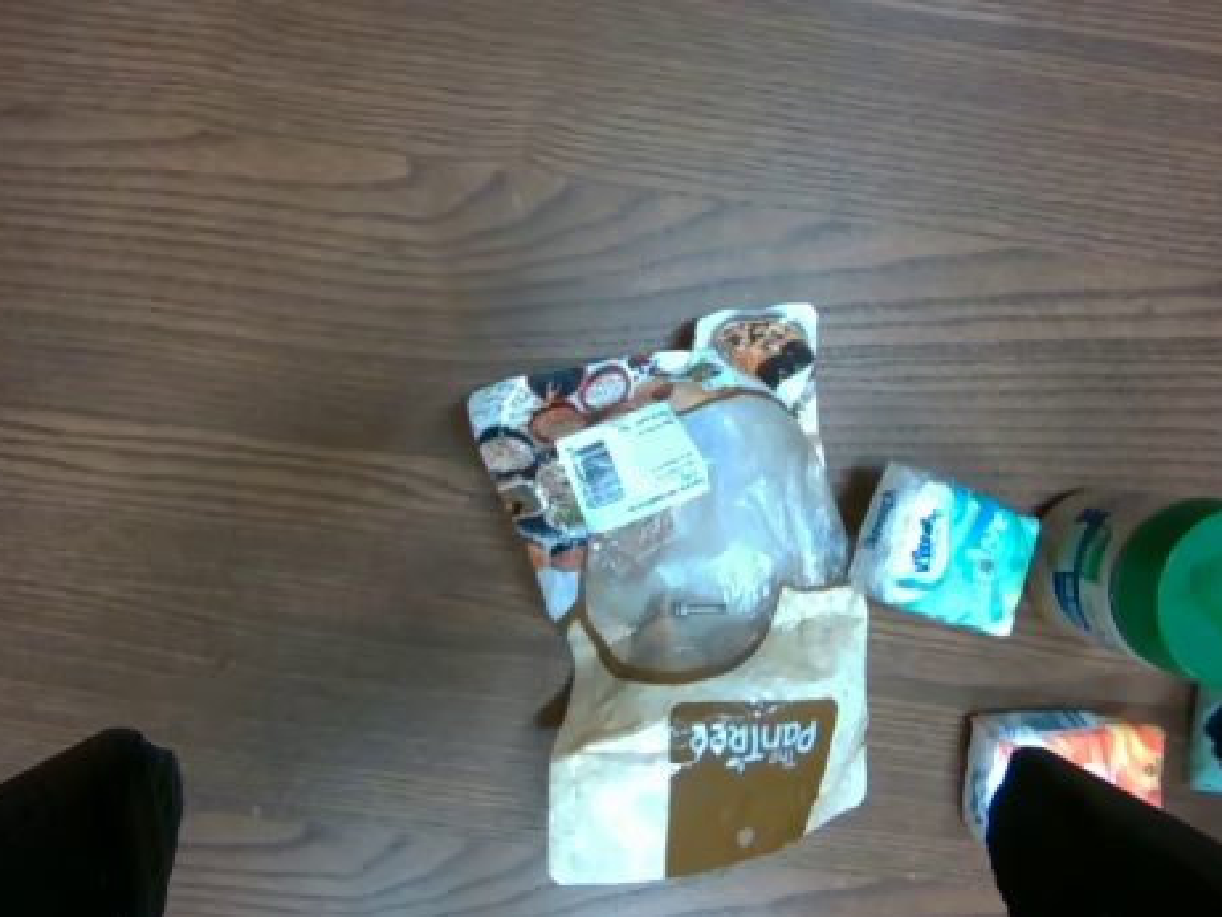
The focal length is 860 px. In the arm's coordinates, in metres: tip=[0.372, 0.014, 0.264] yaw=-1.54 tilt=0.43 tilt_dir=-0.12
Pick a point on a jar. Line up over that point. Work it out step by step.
Jar: pixel (1191, 581)
Spot straight below the gripper: (535, 546)
Error right in the image ≈ 0.225 m
Error up in the image ≈ -0.006 m
Image right, in the arm's axes = (cos(yaw), sin(yaw)) = (cos(-1.54), sin(-1.54)) = (0.031, -1.000)
Image up, in the arm's axes = (-sin(yaw), cos(yaw)) = (1.000, 0.031)
Move = error right * image right + error up * image up = 0.225 * (0.031, -1.000) + (-0.006) * (1.000, 0.031) = (0.001, -0.225) m
Target = tip + move = (0.372, 0.014) + (0.001, -0.225) = (0.373, -0.211) m
Distance to move = sqrt(0.001^2 + (-0.225)^2) = 0.225 m
Lined up before the move (within 0.02 m)? 0.225 >= 0.02, so no
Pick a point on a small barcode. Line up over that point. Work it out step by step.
Small barcode: pixel (603, 488)
Spot straight below the gripper: (535, 546)
Error right in the image ≈ 0.024 m
Error up in the image ≈ 0.023 m
Image right, in the arm's axes = (cos(yaw), sin(yaw)) = (cos(-1.54), sin(-1.54)) = (0.031, -1.000)
Image up, in the arm's axes = (-sin(yaw), cos(yaw)) = (1.000, 0.031)
Move = error right * image right + error up * image up = 0.024 * (0.031, -1.000) + 0.023 * (1.000, 0.031) = (0.024, -0.023) m
Target = tip + move = (0.372, 0.014) + (0.024, -0.023) = (0.396, -0.009) m
Distance to move = sqrt(0.024^2 + (-0.023)^2) = 0.033 m
Lined up before the move (within 0.02 m)? 0.033 >= 0.02, so no
